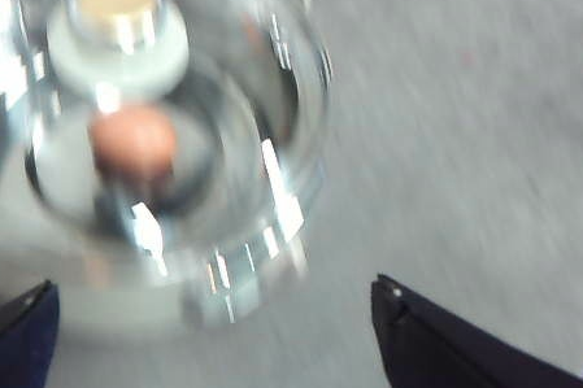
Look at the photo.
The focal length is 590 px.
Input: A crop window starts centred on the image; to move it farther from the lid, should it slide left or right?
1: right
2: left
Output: 1
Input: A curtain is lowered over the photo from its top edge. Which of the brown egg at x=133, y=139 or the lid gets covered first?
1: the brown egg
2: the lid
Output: 2
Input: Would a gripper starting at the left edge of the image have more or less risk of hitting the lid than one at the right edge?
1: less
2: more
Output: 2
